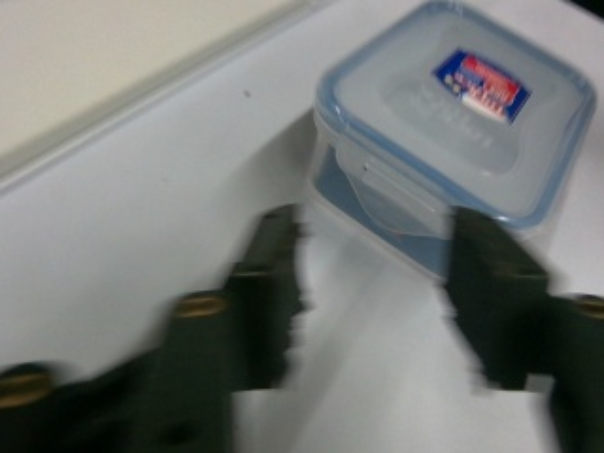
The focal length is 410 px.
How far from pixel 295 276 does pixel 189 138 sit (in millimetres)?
119

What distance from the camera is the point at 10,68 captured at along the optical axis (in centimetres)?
16.9

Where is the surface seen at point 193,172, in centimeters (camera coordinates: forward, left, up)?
(17.4, 4.5, 2.2)

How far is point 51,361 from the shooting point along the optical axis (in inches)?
5.00

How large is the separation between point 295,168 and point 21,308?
0.11 metres

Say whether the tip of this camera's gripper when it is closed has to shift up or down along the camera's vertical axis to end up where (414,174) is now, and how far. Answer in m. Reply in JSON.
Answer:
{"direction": "up", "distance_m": 0.024}

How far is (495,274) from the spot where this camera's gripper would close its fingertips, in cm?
4.4

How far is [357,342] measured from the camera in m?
0.15

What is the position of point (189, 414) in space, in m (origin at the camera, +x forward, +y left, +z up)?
(0.050, 0.013, -0.023)

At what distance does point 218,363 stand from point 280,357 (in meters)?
0.02

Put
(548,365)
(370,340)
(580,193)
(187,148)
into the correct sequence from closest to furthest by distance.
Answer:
(548,365) → (370,340) → (187,148) → (580,193)

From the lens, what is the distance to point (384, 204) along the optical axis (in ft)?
0.47

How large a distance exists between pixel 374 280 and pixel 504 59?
0.12 meters

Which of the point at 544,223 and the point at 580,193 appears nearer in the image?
the point at 544,223

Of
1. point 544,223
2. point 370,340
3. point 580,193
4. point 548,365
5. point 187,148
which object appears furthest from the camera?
point 580,193

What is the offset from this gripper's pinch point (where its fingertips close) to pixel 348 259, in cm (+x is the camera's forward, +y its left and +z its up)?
(5.3, 0.0, -0.6)

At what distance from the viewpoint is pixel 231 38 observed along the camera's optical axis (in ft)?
0.70

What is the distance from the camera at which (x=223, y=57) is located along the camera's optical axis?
0.706 ft

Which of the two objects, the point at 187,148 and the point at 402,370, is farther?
the point at 187,148

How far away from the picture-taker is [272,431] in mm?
126

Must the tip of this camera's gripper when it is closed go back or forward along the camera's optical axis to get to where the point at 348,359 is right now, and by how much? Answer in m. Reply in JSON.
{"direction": "forward", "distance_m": 0.030}

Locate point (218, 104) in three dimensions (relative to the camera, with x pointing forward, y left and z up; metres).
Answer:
(0.199, 0.039, 0.058)

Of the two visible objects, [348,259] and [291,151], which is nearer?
[348,259]

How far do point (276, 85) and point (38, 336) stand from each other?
152 millimetres

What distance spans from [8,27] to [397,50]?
0.16 meters

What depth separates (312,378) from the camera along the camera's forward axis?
0.449 ft

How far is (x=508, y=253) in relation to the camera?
0.08m
